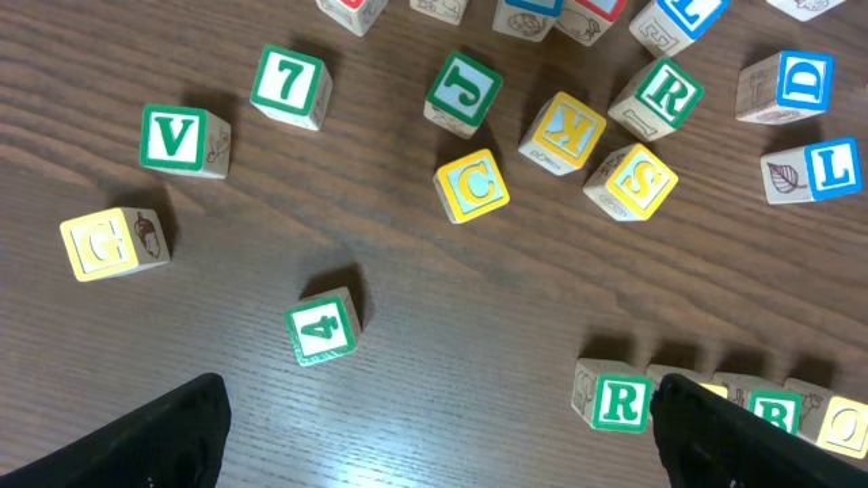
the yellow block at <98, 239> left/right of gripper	Left
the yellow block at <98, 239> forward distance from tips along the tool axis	11.8 centimetres
